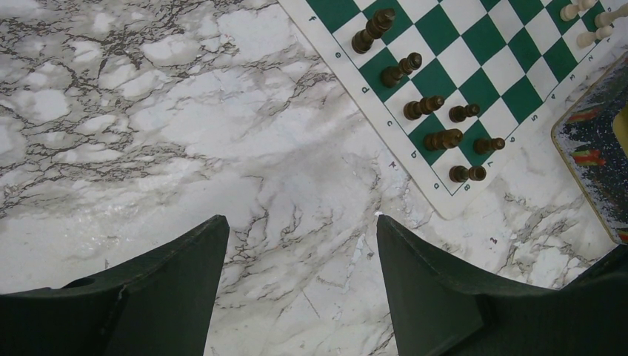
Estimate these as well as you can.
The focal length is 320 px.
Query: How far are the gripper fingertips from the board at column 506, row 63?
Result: 30.3 centimetres
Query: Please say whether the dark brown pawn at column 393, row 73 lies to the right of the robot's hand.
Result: yes
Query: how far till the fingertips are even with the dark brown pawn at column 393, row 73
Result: 16.4 centimetres
